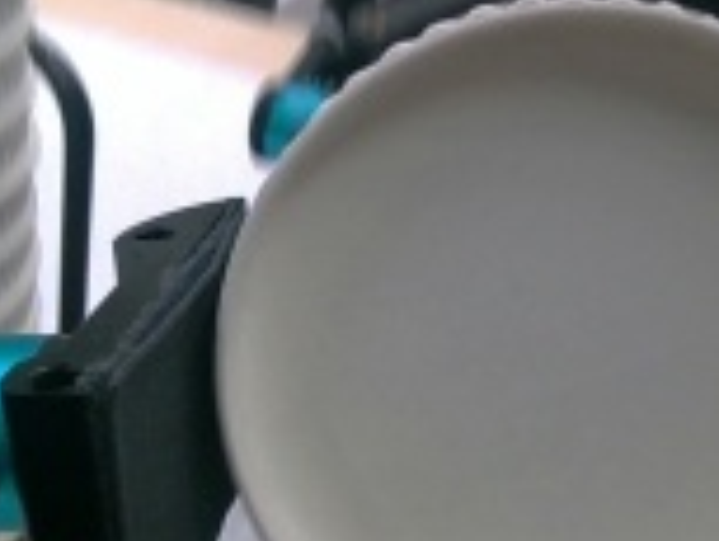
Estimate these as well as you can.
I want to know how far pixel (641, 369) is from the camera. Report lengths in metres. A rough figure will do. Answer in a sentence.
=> In this image, the depth of pixel (641, 369) is roughly 0.08 m.
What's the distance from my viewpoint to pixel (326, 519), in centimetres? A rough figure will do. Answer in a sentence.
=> Pixel (326, 519) lies at roughly 8 cm from the camera.
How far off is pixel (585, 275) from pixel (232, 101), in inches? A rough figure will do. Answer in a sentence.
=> The vector from pixel (232, 101) to pixel (585, 275) has a length of 17 in.
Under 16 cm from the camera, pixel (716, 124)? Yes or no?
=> yes
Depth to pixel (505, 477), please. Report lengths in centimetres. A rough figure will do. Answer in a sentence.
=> The distance between the lens and pixel (505, 477) is 8 cm.
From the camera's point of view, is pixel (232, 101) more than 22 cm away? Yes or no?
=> yes
